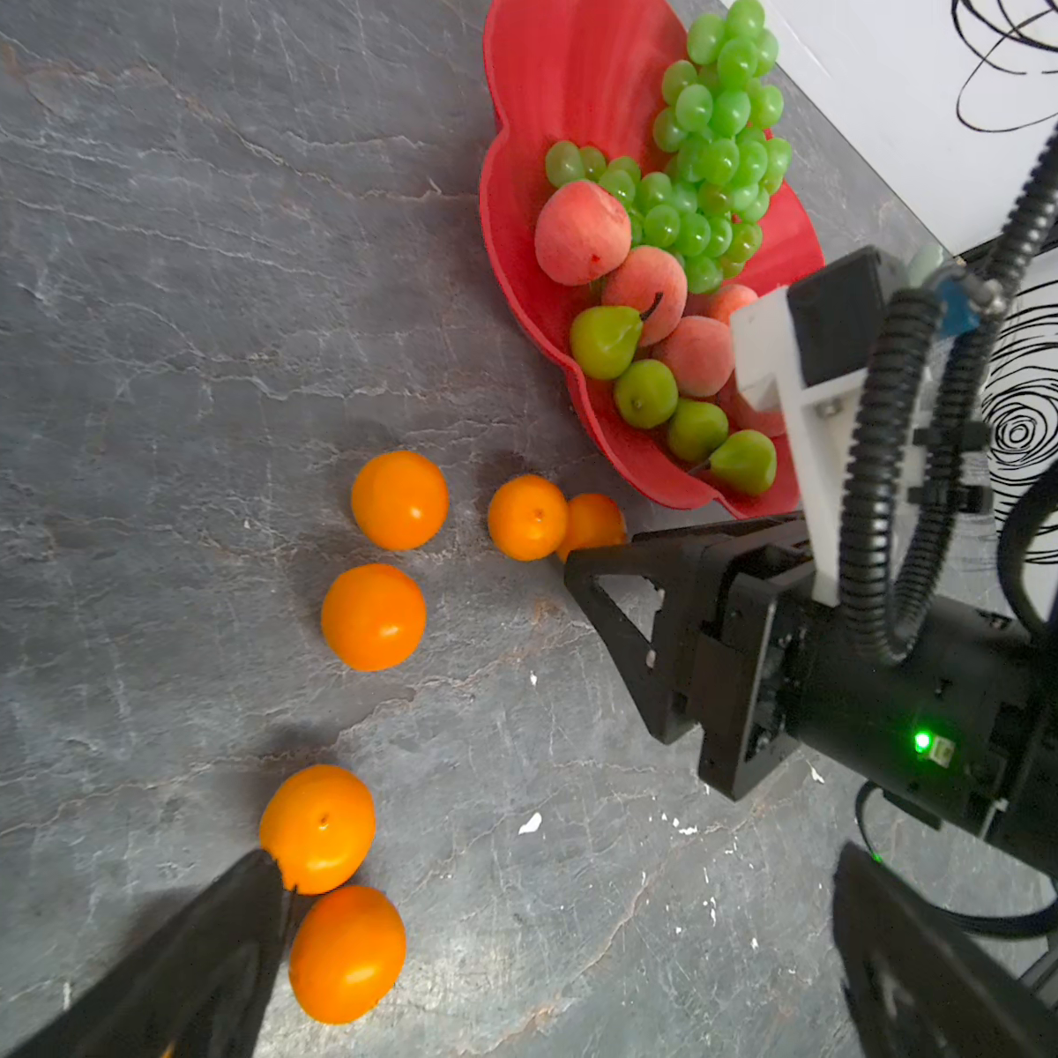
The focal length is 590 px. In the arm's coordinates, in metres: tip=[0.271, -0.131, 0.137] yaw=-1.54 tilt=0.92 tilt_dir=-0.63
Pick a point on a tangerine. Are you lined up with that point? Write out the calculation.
Tangerine: at (316, 830)
Where the gripper would land if lowered vertically: (334, 777)
Error right in the image: about -0.005 m
Error up in the image: about -0.012 m
Image right, in the arm's axes = (cos(yaw), sin(yaw)) = (cos(-1.54), sin(-1.54)) = (0.031, -1.000)
Image up, in the arm's axes = (-sin(yaw), cos(yaw)) = (1.000, 0.031)
Move = error right * image right + error up * image up = -0.005 * (0.031, -1.000) + (-0.012) * (1.000, 0.031) = (-0.012, 0.005) m
Target = tip + move = (0.271, -0.131) + (-0.012, 0.005) = (0.259, -0.126) m
Distance to move = sqrt((-0.012)^2 + 0.005^2) = 0.013 m
Lined up (within 0.02 m)? 0.013 < 0.02, so yes
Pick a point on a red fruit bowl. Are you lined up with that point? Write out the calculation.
Red fruit bowl: at (545, 75)
Where the gripper would land if lowered vertically: (334, 777)
Error right in the image: about 0.075 m
Error up in the image: about 0.284 m
Image right, in the arm's axes = (cos(yaw), sin(yaw)) = (cos(-1.54), sin(-1.54)) = (0.031, -1.000)
Image up, in the arm's axes = (-sin(yaw), cos(yaw)) = (1.000, 0.031)
Move = error right * image right + error up * image up = 0.075 * (0.031, -1.000) + 0.284 * (1.000, 0.031) = (0.286, -0.066) m
Target = tip + move = (0.271, -0.131) + (0.286, -0.066) = (0.557, -0.197) m
Distance to move = sqrt(0.286^2 + (-0.066)^2) = 0.294 m
Lined up (within 0.02 m)? 0.294 >= 0.02, so no
